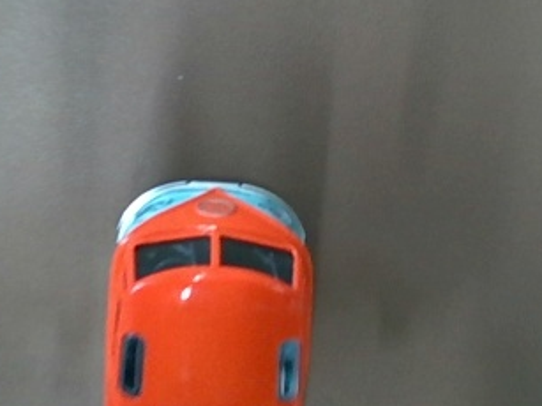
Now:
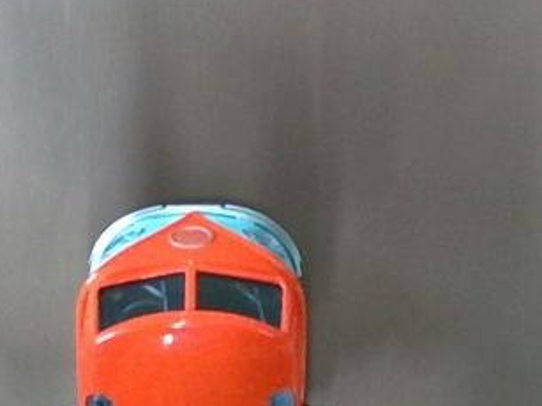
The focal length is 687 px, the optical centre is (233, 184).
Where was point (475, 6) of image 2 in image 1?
[531, 88]
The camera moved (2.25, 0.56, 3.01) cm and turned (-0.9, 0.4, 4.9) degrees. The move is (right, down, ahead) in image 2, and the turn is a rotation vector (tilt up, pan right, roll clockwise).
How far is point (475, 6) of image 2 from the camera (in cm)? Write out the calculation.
Match in image 1: (531, 88)
Lens distortion: small
Without the rotation = (531, 88) rotated by (0.9, -0.4, -4.9) degrees = (516, 52)
Disparity in y = 52 - 6 = 46 px
Pixels from centre = 52 - 184 = -132 px
Depth = (focal length * move down - pixels from centre * move ahead) / disparity = (687 * 0.56 - (-132) * 3.01) / 46 = (384.72 - (-397.32)) / 46 = 782.04 / 46 = 17.0 cm
